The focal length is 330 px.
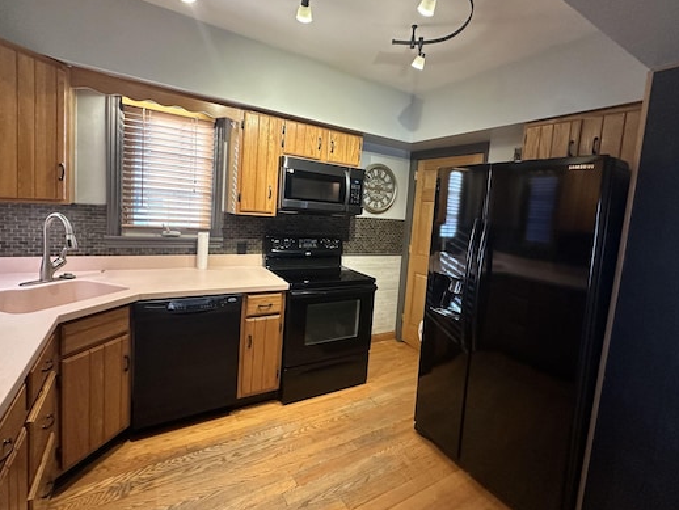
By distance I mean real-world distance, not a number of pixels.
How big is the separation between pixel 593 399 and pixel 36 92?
317cm

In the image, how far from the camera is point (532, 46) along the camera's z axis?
201 cm

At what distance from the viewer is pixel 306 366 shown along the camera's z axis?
8.43 ft

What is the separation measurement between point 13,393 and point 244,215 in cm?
182

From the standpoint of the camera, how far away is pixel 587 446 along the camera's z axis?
62.1 inches

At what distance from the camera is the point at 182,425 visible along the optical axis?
2.25 meters

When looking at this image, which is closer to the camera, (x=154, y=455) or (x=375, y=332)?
(x=154, y=455)

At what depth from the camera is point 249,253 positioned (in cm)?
282

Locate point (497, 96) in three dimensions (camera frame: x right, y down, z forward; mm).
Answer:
(1140, -1148, 2320)

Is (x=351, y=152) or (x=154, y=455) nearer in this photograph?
(x=154, y=455)

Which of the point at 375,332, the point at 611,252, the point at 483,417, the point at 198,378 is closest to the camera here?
the point at 611,252

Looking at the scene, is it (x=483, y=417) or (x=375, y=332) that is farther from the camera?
(x=375, y=332)

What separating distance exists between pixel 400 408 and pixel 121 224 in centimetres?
241

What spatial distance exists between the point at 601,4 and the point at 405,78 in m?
1.80

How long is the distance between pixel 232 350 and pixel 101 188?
1386mm

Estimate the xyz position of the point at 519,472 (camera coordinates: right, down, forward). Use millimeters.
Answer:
(903, 1083, 1695)

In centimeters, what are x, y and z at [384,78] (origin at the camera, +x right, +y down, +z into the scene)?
(38, -148, 271)

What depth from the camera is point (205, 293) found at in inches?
82.8

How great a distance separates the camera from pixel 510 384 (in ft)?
5.58

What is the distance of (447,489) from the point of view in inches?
74.2

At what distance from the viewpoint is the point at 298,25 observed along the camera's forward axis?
2063 mm

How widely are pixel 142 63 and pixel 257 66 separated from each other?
714mm

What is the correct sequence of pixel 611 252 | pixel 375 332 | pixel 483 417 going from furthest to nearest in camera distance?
pixel 375 332 > pixel 483 417 > pixel 611 252
